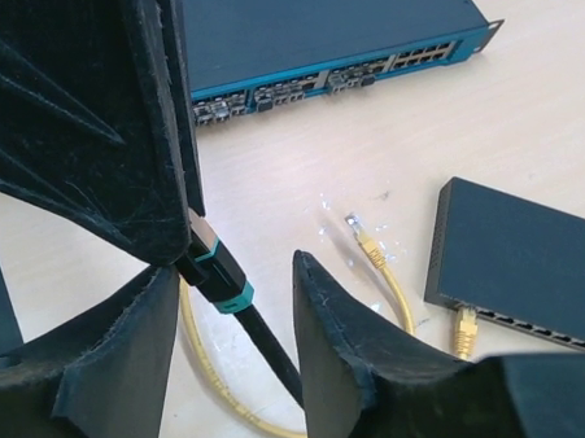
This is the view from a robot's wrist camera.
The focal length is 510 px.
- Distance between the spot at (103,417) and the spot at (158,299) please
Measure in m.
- about 0.040 m
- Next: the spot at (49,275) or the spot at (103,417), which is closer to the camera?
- the spot at (103,417)
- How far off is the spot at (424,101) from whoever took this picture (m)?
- about 0.468 m
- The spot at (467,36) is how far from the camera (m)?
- about 0.462 m
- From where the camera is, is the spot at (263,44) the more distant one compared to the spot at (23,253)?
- yes
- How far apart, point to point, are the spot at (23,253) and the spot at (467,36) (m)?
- about 0.409 m
